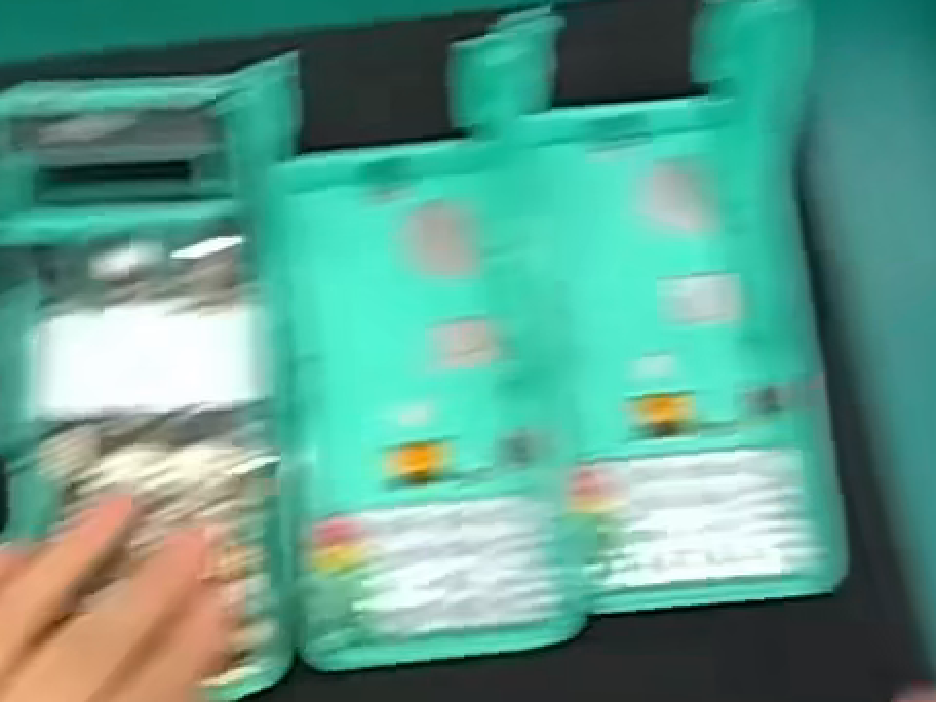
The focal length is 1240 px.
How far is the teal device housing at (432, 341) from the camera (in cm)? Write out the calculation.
Edge pixels: (452, 48), (482, 655)
Real span ≈ 17.5 cm
Span in the image = sqrt((482 - 452)^2 + (655 - 48)^2) = 608 px
Distance = focal length * real span / span in the image = 1240 * 17.5 / 608 = 35.7 cm
